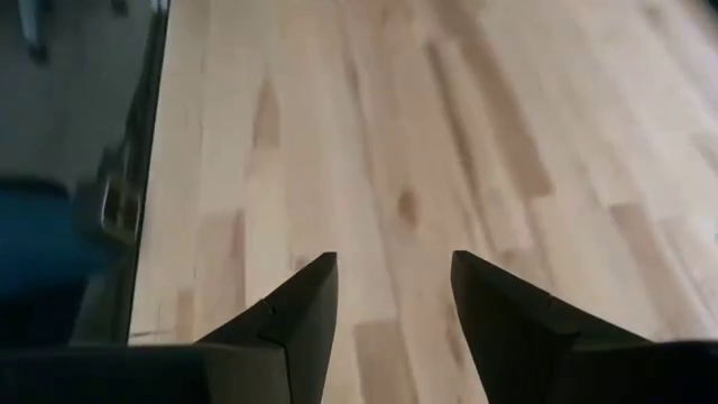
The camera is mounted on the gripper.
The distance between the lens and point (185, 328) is 302 mm.
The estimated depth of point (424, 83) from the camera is 428 mm.
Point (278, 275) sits 323 mm from the camera.
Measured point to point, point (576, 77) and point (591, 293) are 263 mm apart.
